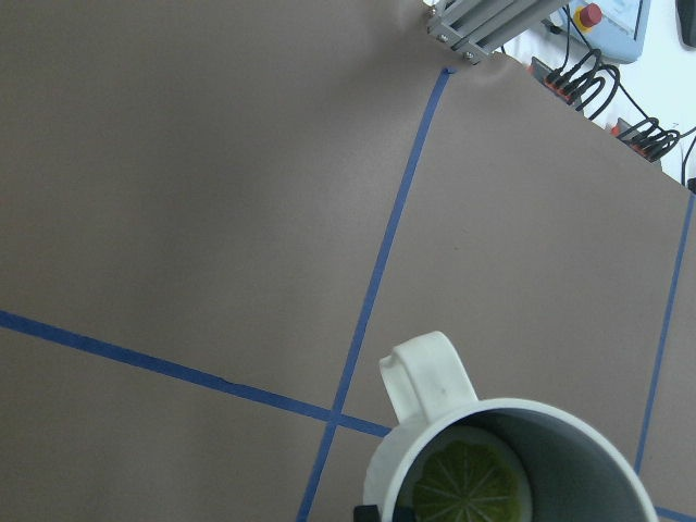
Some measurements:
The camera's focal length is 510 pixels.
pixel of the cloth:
Not in this picture.
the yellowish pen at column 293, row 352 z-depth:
No yellowish pen visible.
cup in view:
Yes.
